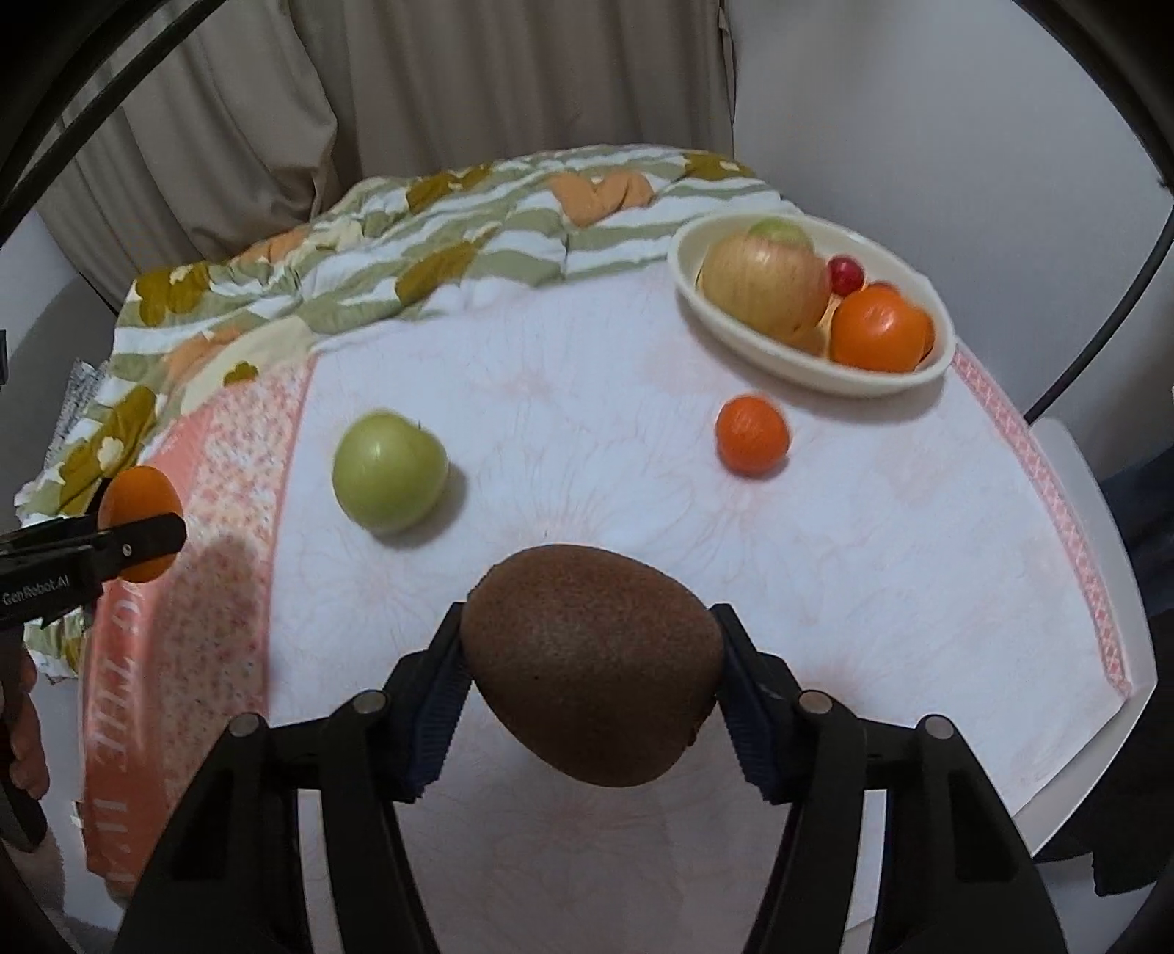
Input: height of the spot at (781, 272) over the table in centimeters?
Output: ~6.4 cm
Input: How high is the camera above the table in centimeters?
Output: ~17.6 cm
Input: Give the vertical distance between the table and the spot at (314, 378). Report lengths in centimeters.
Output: ~0.0 cm
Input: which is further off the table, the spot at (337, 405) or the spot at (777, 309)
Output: the spot at (777, 309)
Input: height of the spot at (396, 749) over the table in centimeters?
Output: ~10.2 cm
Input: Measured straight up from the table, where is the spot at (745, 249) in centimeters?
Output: ~6.8 cm
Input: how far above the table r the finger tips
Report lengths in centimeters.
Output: ~4.6 cm
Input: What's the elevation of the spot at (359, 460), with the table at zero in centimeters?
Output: ~4.4 cm
